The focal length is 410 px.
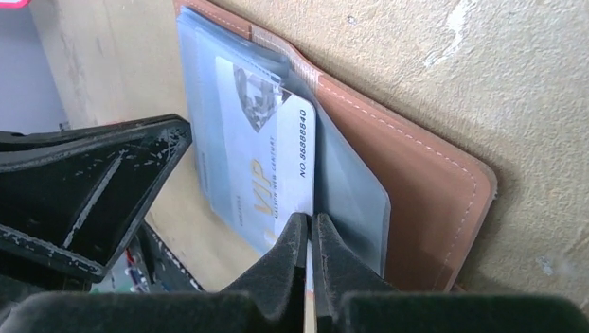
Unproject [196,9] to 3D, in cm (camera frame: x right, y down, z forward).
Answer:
(-4.1, -6.6, 17.8)

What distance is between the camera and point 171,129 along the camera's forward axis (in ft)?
0.679

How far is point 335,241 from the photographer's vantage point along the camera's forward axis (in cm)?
11.0

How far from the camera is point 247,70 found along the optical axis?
142 mm

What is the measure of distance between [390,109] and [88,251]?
0.531 ft

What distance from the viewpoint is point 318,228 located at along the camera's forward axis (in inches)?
4.84

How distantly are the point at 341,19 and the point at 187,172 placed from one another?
18.1cm

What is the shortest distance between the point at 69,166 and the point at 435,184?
6.38 inches

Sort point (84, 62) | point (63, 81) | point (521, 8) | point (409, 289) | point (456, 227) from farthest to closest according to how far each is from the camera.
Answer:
point (63, 81)
point (84, 62)
point (409, 289)
point (456, 227)
point (521, 8)

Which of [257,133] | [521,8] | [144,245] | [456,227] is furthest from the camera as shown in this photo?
[144,245]

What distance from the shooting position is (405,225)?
11.6 centimetres

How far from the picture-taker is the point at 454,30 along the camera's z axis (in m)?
0.090

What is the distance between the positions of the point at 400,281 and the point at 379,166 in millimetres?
38

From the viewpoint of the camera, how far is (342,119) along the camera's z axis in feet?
0.401

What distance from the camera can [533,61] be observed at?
79 millimetres

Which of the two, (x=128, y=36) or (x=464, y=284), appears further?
(x=128, y=36)

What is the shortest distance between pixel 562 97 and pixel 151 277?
45.6 centimetres

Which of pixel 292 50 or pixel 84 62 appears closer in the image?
pixel 292 50

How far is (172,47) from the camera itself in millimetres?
223

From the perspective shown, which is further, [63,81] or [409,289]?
[63,81]

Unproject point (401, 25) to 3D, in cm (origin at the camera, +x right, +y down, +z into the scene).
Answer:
(2.6, -3.5, 10.1)

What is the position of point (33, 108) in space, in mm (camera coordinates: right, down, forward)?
(-419, -93, 680)

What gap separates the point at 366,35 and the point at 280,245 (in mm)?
61
